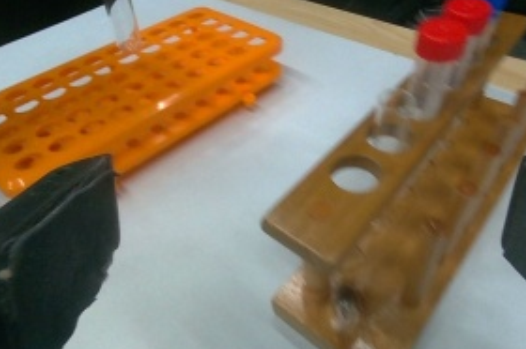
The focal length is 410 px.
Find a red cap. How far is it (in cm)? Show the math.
Position in the image: (442, 32)
Opposite edges: (417, 39), (466, 39)
Apparent size = 466 - 417 = 49 px
True size: about 1.9 cm
Depth = focal length * true size / apparent size = 410 * 1.9 / 49 = 15.9 cm
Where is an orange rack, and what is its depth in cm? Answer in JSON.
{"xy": [117, 104], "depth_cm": 30.1}
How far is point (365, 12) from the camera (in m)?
1.620
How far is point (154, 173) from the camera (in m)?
0.313
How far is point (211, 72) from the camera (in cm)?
32.6
